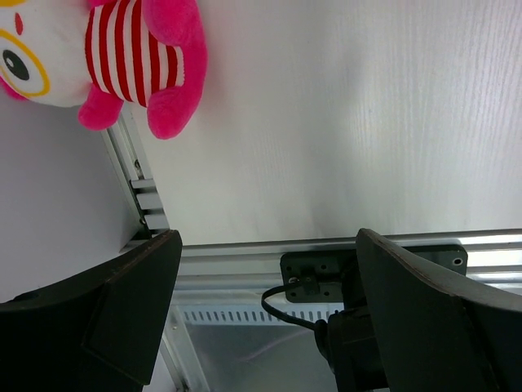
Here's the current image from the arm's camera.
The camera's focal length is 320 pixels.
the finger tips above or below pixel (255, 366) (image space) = above
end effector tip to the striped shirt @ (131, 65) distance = 18.2 centimeters
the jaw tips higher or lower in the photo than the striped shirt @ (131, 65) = lower
